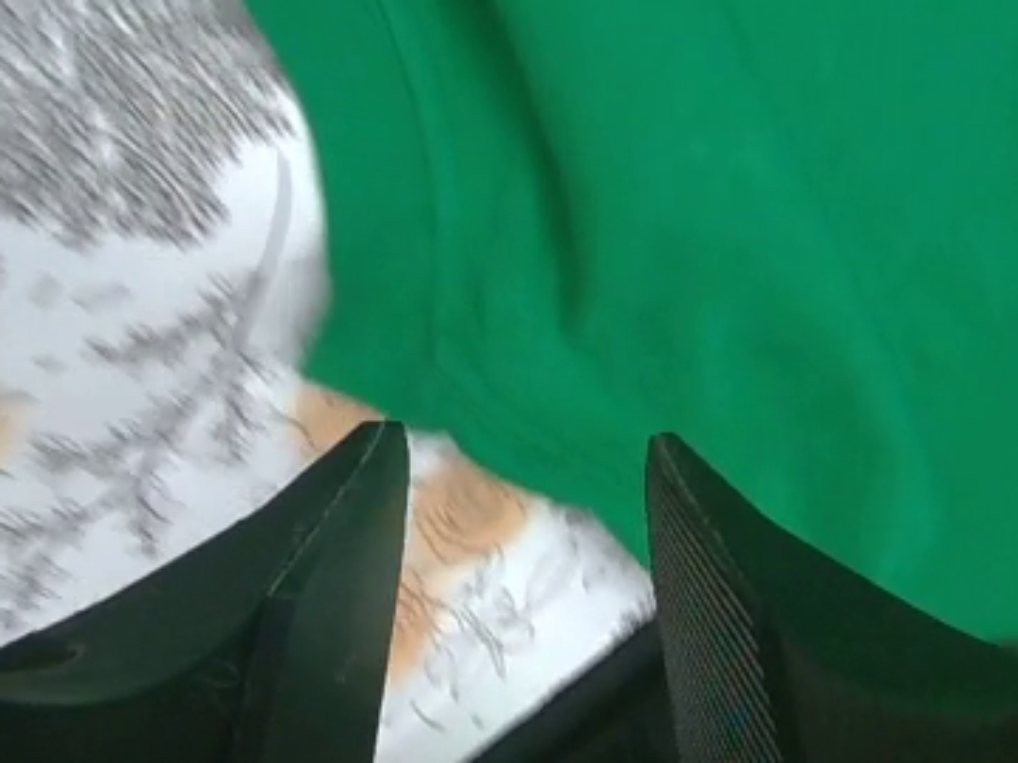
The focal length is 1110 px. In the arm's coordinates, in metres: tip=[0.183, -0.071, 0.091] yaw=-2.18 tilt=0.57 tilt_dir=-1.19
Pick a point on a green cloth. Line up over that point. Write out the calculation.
Green cloth: pixel (835, 43)
Where the gripper would land: (393, 261)
Offset right in the image ≈ 0.094 m
Offset up in the image ≈ 0.037 m
Image right, in the arm's axes = (cos(yaw), sin(yaw)) = (cos(-2.18), sin(-2.18)) = (-0.572, -0.820)
Image up, in the arm's axes = (-sin(yaw), cos(yaw)) = (0.820, -0.572)
Move = offset right × image right + offset up × image up = 0.094 × (-0.572, -0.820) + 0.037 × (0.820, -0.572) = (-0.023, -0.098) m
New position = tip + move = (0.183, -0.071) + (-0.023, -0.098) = (0.160, -0.169) m
Length of the move = √((-0.023)² + (-0.098)²) = 0.101 m
Already lined up (within 0.02 m)? 0.101 ≥ 0.02, so no
